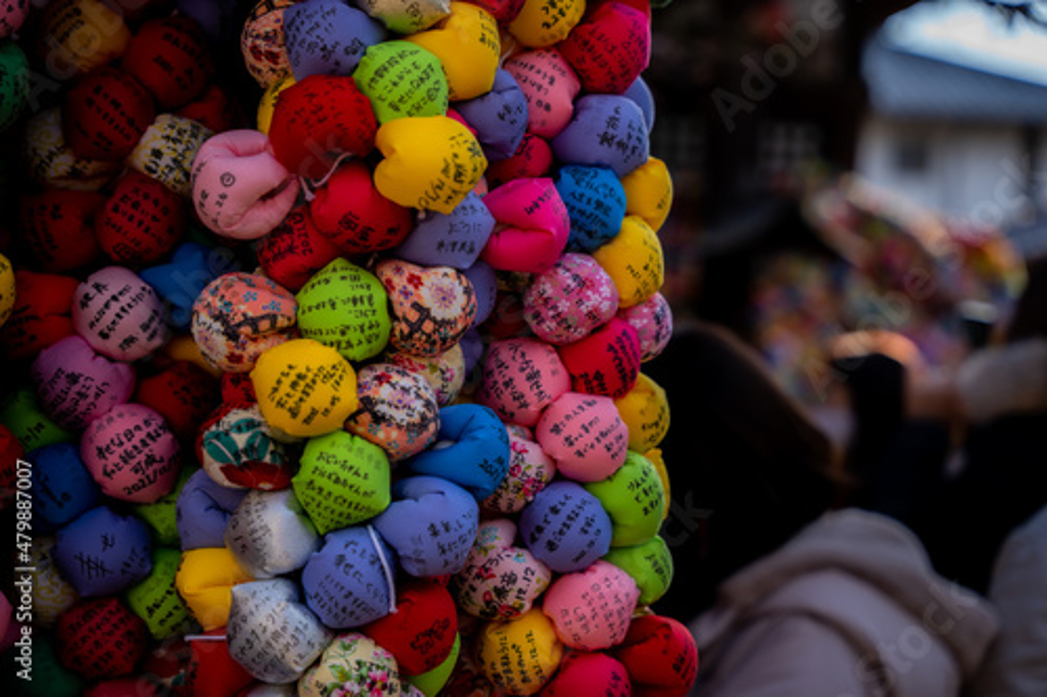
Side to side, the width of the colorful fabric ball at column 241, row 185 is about sixty-six millimetres.
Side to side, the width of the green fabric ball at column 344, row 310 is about sixty-one millimetres.
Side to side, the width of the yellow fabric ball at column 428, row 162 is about sixty-two millimetres.
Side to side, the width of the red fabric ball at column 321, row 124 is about sixty-three millimetres.
